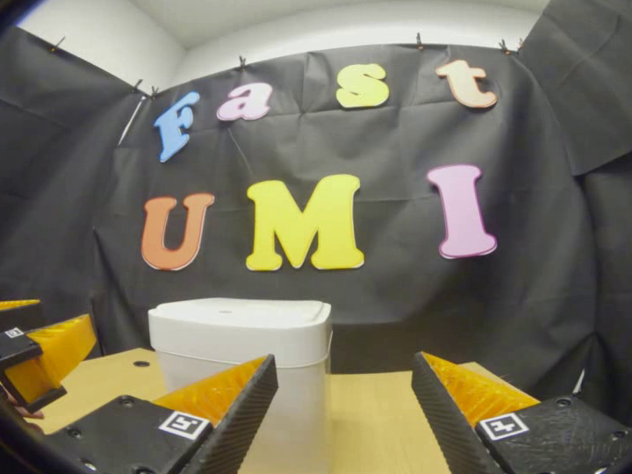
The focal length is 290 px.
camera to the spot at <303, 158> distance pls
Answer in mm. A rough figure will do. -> ~840mm
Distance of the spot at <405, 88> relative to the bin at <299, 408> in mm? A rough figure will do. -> ~1031mm
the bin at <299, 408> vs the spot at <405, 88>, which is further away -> the spot at <405, 88>
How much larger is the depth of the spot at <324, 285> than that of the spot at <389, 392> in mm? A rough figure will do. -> ~193mm
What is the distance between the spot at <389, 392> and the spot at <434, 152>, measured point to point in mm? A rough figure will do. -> ~760mm
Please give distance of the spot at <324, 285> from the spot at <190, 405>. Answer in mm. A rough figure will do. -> ~675mm
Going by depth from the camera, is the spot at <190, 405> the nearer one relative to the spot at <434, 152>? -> yes
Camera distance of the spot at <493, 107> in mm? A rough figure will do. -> ~689mm
